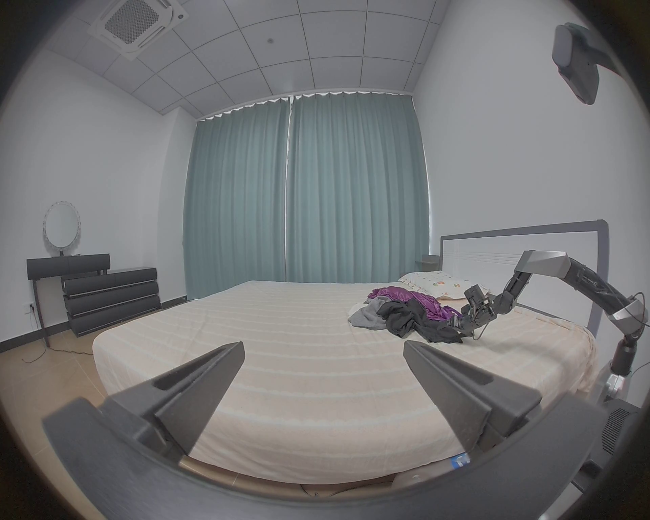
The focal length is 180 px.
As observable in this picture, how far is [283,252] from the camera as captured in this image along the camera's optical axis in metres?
2.027

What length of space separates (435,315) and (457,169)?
1.347 m

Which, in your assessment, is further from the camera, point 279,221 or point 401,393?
point 279,221

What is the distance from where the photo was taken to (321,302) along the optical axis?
105.6 centimetres

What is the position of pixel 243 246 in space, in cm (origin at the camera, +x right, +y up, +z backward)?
(-101.6, 16.3, -207.0)

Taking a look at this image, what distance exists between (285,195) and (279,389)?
6.491 ft

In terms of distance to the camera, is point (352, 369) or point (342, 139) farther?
point (342, 139)

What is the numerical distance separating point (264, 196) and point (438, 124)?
7.016 feet

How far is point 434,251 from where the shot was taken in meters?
1.761

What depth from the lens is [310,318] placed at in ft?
2.604

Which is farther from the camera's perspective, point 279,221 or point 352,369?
point 279,221

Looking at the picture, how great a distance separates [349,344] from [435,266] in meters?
1.534

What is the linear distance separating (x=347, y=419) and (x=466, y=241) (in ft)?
4.919

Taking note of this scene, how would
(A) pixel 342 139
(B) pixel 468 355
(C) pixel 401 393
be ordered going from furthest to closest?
(A) pixel 342 139, (B) pixel 468 355, (C) pixel 401 393

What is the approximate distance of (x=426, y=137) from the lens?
1646mm

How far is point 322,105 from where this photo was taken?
6.101 ft

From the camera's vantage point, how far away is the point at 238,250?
2.080 metres

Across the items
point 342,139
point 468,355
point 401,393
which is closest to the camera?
point 401,393

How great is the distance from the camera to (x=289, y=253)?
2019 mm

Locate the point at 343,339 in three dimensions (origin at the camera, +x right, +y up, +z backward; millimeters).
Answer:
(70, -289, -600)

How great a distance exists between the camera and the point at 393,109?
1778 mm

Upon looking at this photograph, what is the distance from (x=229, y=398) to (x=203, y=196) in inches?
103.19

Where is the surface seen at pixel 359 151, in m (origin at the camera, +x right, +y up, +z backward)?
(0.415, 1.294, -1.867)
